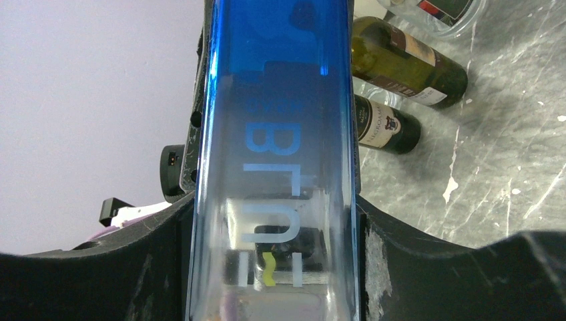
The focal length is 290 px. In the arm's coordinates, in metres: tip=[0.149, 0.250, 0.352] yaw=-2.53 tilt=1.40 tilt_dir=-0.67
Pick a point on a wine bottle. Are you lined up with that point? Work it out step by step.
Wine bottle: at (396, 63)
Spot straight below the gripper: (556, 235)
Error right in the picture ~ -0.052 m
Error up in the picture ~ 0.201 m
Picture right, in the arm's axes = (cos(yaw), sin(yaw)) = (cos(-2.53), sin(-2.53)) = (-0.819, -0.574)
Picture up, in the arm's axes = (-sin(yaw), cos(yaw)) = (0.574, -0.819)
Move = error right * picture right + error up * picture up = -0.052 * (-0.819, -0.574) + 0.201 * (0.574, -0.819) = (0.158, -0.135) m
New position = tip + move = (0.149, 0.250) + (0.158, -0.135) = (0.307, 0.115) m
Length of the move = sqrt(0.158**2 + (-0.135)**2) = 0.208 m
Lined up (within 0.02 m)? 0.208 >= 0.02, so no
